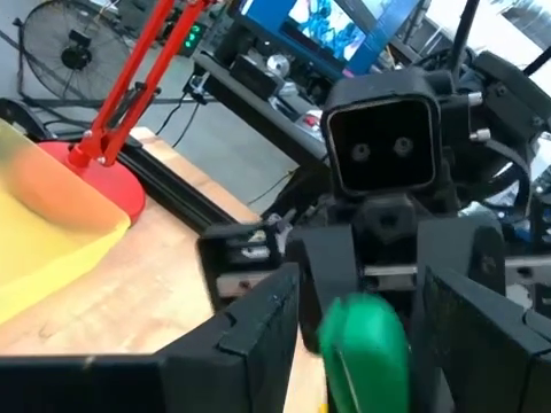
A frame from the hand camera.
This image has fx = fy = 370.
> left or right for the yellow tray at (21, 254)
Left, no doubt.
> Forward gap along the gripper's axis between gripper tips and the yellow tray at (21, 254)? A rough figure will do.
About 22 cm.
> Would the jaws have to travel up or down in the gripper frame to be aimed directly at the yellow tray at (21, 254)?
Go down.
